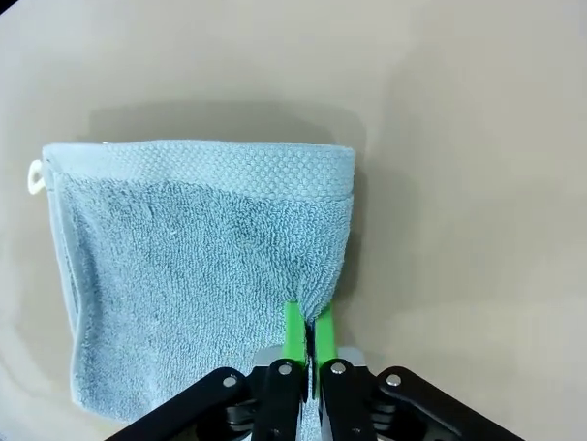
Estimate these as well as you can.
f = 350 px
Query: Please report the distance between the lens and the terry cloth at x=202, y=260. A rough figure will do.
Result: 152 mm.
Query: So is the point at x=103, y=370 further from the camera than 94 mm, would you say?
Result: Yes.
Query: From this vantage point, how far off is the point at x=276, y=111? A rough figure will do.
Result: 154 mm.
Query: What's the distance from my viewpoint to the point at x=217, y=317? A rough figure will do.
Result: 157 mm.
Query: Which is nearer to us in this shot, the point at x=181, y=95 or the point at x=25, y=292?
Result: The point at x=181, y=95.
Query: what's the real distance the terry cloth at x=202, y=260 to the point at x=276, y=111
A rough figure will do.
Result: 74 mm.
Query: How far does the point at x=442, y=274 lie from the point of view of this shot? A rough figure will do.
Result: 151 mm.
